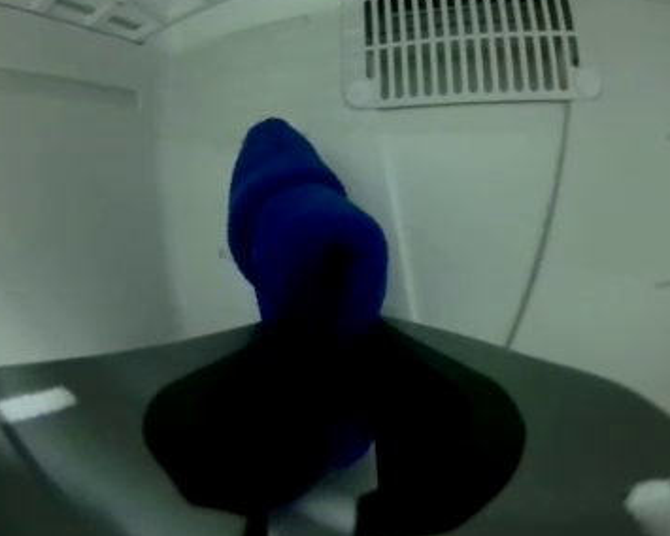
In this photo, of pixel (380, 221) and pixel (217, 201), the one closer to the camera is pixel (380, 221).
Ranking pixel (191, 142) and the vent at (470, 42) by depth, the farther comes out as pixel (191, 142).
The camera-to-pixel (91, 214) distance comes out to 5 inches.
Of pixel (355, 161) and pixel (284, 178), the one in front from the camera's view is pixel (284, 178).
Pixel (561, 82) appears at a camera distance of 3 inches.
